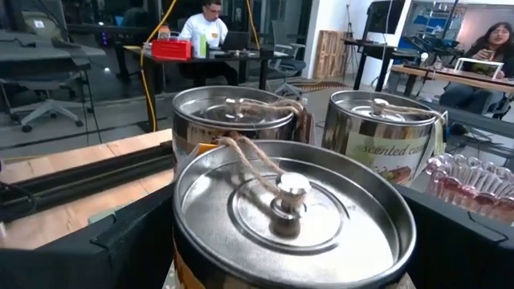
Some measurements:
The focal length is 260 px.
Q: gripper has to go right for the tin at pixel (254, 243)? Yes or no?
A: no
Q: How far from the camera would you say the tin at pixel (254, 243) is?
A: 7.1 cm
